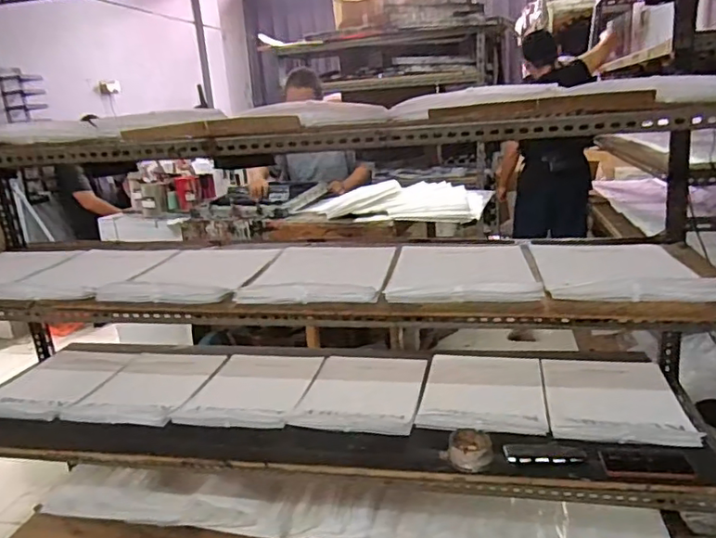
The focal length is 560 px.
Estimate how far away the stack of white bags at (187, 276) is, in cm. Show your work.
Edge pixels: (95, 296), (280, 250)
Actual size ≈ 46.8 cm
Size in pixels = √((280 − 95)² + (296 − 250)²) = 191 px
Distance from the camera = focal length × actual size ÷ size in pixels = 560 × 46.8 ÷ 191 = 137.2 cm
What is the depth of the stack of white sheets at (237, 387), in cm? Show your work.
Edge pixels: (172, 421), (323, 358)
Actual size ≈ 46.0 cm
Size in pixels = √((323 − 172)² + (421 − 358)²) = 164 px
Distance from the camera = focal length × actual size ÷ size in pixels = 560 × 46.0 ÷ 164 = 157.1 cm
